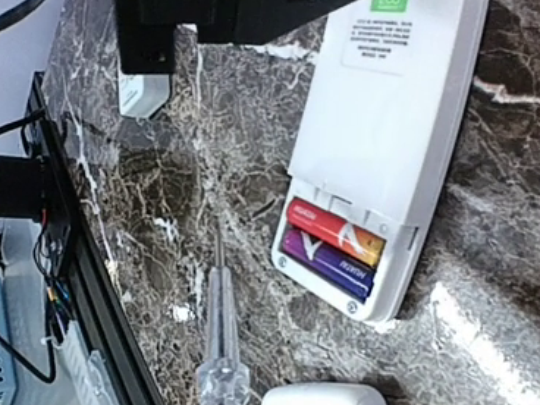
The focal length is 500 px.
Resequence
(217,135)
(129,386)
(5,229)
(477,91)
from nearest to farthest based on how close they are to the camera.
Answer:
1. (477,91)
2. (217,135)
3. (129,386)
4. (5,229)

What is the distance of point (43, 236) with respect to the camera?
464 millimetres

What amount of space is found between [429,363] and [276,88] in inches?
5.08

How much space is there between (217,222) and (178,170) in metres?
0.051

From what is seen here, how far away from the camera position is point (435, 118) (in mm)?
137

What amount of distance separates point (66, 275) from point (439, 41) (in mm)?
391

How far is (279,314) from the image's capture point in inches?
8.12

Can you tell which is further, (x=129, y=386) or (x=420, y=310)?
(x=129, y=386)

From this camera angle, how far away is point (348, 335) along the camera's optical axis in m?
0.176

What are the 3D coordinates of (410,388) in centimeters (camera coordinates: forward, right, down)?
(15.4, 4.7, 6.0)

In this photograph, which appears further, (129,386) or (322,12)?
(129,386)

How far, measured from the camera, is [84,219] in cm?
40.0

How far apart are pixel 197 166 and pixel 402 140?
0.143 meters

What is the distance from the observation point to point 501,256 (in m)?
0.134

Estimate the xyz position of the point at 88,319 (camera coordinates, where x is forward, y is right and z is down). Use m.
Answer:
(0.380, -0.145, 0.095)

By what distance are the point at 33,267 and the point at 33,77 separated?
26.5 centimetres

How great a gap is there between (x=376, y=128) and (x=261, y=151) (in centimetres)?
8.0

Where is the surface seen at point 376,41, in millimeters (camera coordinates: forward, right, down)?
(151, 34, -50)

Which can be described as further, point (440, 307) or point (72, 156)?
point (72, 156)

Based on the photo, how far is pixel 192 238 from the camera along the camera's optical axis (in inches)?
10.34

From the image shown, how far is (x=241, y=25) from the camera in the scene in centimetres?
11.4

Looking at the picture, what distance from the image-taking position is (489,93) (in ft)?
0.455

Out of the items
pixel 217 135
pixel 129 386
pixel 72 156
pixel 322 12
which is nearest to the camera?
pixel 322 12
